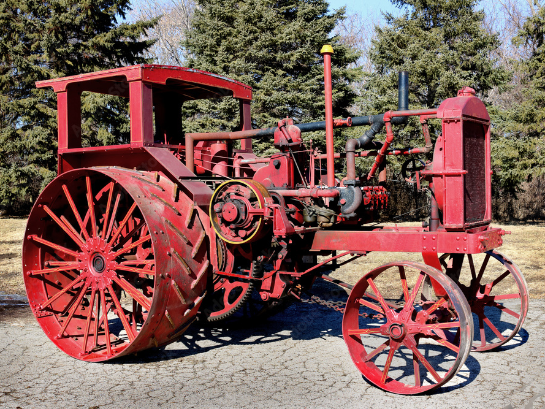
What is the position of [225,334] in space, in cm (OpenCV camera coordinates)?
(-51, 142, 585)

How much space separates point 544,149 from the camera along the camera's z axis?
1414 centimetres

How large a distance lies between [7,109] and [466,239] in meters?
18.1

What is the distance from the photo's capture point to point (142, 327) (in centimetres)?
439

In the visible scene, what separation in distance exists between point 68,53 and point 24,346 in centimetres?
1518

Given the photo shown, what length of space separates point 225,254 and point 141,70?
186 cm

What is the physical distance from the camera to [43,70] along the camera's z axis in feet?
58.7

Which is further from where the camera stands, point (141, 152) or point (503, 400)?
point (141, 152)

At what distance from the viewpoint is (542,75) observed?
1526cm

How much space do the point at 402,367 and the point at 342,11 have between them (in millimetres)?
15436

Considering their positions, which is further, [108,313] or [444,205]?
[108,313]

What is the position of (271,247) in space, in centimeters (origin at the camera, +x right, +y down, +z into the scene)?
(-1, 39, 486)

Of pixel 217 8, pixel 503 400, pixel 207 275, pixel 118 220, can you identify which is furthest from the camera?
pixel 217 8

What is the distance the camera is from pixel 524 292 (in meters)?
5.07

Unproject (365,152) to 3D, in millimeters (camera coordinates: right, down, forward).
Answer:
(883, -491, 5111)

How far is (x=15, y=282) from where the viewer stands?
9012 millimetres

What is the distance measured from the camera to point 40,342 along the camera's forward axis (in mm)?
5543

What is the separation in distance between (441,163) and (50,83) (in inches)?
160

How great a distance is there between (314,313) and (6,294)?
4.92 meters

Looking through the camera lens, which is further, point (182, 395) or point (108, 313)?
point (108, 313)

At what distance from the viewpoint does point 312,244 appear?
15.5 ft

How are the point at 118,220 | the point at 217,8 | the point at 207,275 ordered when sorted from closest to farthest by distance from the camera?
the point at 207,275 < the point at 118,220 < the point at 217,8

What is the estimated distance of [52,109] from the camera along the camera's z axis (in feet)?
59.2
